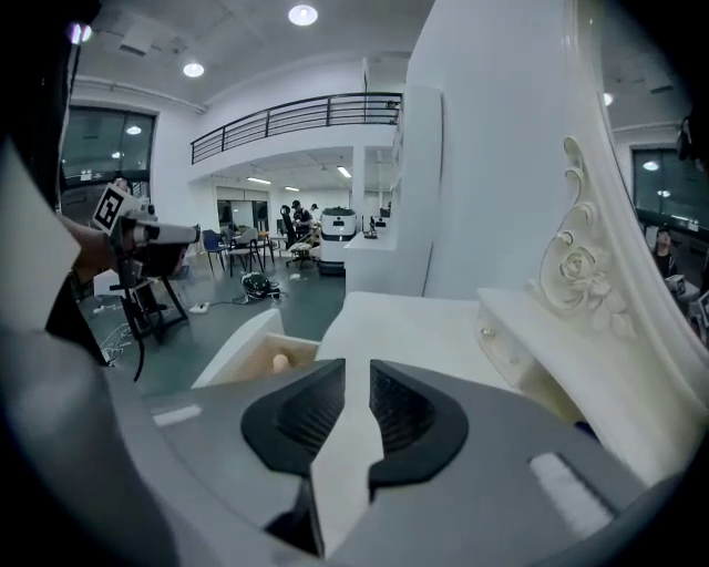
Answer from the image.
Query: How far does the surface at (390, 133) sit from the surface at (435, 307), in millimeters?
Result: 3727
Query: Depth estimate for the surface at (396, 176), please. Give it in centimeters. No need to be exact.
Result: 150
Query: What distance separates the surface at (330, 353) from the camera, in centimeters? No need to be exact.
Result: 26
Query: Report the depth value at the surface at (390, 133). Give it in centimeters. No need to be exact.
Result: 262
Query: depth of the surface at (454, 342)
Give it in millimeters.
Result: 283
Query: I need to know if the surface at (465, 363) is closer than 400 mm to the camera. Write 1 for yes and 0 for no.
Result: 1
